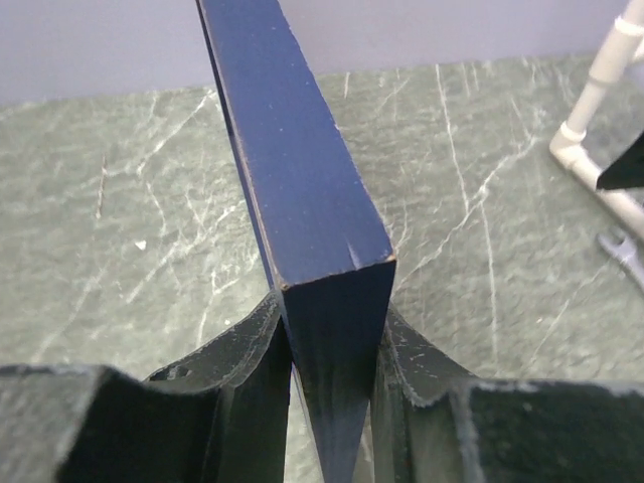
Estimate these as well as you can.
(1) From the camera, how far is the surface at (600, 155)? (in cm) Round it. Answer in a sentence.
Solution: Its depth is about 59 centimeters.
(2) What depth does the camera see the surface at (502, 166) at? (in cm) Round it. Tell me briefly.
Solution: 57 centimeters from the camera.
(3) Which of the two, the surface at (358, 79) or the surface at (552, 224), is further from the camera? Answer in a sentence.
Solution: That's the surface at (358, 79).
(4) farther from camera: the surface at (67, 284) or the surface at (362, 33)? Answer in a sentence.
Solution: It's the surface at (362, 33).
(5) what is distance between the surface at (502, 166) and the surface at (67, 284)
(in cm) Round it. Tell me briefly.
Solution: ~53 centimeters
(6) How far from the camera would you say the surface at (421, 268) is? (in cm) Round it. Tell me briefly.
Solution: Maybe 47 centimeters.
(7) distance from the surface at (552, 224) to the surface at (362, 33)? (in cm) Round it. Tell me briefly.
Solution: Best guess: 38 centimeters.
